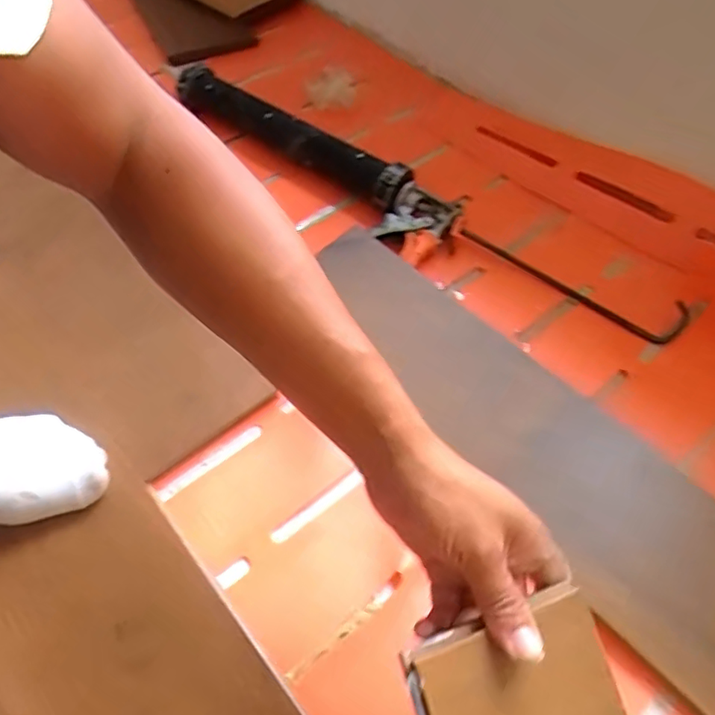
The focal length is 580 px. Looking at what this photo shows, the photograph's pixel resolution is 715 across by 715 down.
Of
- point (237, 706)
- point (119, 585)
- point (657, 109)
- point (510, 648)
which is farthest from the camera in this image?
point (657, 109)

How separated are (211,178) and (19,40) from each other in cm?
12.2

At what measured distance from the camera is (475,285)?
68.1 cm

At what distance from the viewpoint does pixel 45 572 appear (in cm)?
48.1

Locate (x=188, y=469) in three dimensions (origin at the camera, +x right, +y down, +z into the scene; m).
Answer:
(-0.159, 0.105, 0.545)

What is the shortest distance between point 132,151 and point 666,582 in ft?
1.631

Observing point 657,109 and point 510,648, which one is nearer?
point 510,648

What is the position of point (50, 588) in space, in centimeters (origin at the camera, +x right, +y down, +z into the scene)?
(-25.0, 18.8, 47.3)

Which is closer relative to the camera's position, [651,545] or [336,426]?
[336,426]

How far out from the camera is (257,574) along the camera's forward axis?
0.497m

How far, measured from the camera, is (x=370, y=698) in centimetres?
44.3

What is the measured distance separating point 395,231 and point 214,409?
29.8cm

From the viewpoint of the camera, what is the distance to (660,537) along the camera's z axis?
0.483 metres

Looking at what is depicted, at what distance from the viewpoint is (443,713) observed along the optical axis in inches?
11.90

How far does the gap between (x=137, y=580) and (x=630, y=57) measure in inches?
25.24

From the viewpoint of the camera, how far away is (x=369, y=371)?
33.8 cm

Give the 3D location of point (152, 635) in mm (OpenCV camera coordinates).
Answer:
(-159, 216, 451)

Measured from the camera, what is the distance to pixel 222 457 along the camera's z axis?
0.559 meters

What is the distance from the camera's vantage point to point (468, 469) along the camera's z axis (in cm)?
33.5

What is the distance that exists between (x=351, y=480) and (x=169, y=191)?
0.300m

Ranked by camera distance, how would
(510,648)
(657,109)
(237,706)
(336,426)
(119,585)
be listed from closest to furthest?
(510,648) < (336,426) < (237,706) < (119,585) < (657,109)

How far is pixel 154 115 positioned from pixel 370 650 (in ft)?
1.348

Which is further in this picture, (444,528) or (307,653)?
(307,653)
